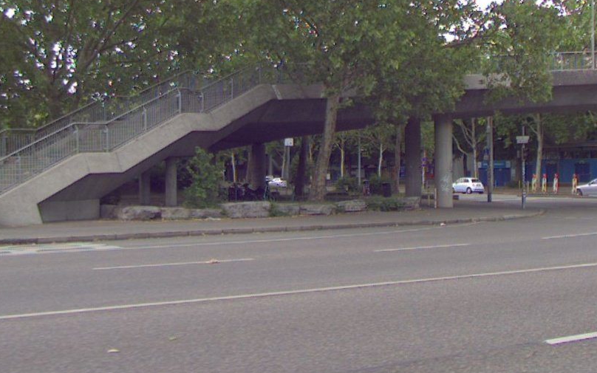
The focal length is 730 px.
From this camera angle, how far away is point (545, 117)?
7216 centimetres

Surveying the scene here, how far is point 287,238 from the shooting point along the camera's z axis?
16.1 meters

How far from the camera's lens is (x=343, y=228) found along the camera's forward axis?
1944cm

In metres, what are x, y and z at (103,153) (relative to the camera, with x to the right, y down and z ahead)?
(-6.04, -0.99, 22.12)

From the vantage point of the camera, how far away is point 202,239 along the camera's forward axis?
1562 centimetres

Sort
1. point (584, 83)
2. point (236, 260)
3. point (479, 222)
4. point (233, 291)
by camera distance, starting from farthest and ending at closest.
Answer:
point (584, 83), point (479, 222), point (236, 260), point (233, 291)

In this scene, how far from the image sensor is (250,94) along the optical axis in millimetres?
27439

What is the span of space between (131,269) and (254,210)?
1440 centimetres

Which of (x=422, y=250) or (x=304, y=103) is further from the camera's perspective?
(x=304, y=103)

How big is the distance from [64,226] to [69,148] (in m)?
4.58

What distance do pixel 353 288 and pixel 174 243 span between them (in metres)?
6.68

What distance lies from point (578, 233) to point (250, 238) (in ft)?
25.9

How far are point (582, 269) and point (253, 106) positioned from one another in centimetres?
1933

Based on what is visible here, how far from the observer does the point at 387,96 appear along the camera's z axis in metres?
23.9

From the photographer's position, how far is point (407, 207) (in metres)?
27.0

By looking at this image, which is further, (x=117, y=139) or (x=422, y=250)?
(x=117, y=139)

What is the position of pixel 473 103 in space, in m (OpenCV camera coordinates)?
(7.97, -3.68, 33.80)

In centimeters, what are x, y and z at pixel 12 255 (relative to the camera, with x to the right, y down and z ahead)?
(-491, 115, 1217)

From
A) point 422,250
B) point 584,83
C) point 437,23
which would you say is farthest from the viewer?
point 584,83

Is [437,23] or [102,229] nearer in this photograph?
[102,229]

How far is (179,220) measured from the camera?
20.0 metres

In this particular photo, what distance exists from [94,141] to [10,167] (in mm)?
3150

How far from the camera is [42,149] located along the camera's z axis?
25367 mm
